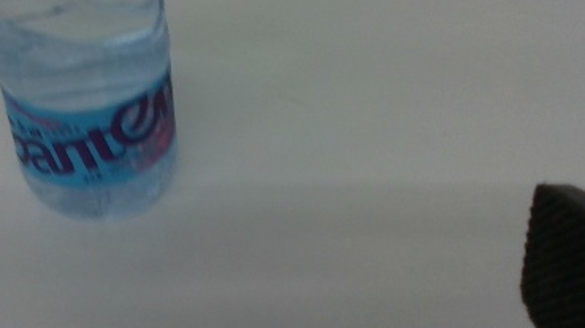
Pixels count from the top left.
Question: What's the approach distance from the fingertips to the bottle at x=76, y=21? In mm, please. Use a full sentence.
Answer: The gripper's remaining advance to be level with the bottle at x=76, y=21 is 125 millimeters.

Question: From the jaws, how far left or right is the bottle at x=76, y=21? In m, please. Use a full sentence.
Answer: Laterally, the bottle at x=76, y=21 lies away from the gripper tips by 0.053 meters left.

